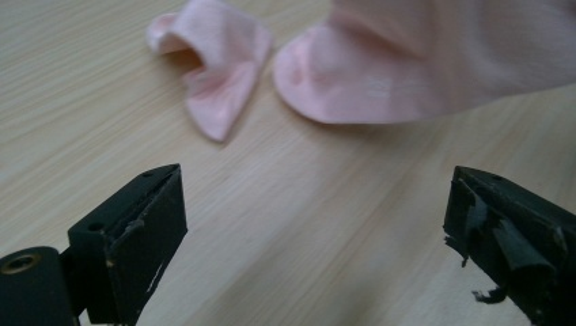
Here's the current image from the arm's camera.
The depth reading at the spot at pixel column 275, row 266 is 12.8cm.
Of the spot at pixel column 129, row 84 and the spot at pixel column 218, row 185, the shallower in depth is the spot at pixel column 218, row 185.
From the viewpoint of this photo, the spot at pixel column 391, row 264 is 12.9cm away.
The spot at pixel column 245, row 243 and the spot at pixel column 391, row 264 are 6.6cm apart.
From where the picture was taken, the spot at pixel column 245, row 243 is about 13.3cm away.
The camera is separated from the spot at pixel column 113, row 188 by 14.8cm.
